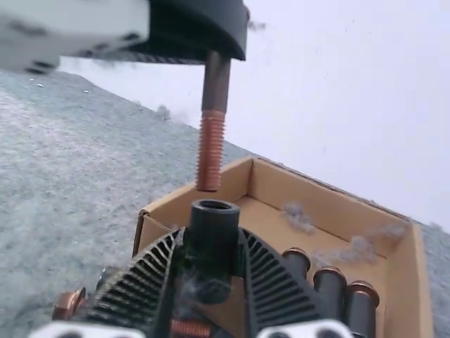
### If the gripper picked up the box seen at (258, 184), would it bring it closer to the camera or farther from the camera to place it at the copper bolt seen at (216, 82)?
closer

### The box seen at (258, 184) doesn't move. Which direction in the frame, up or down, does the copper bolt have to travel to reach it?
down

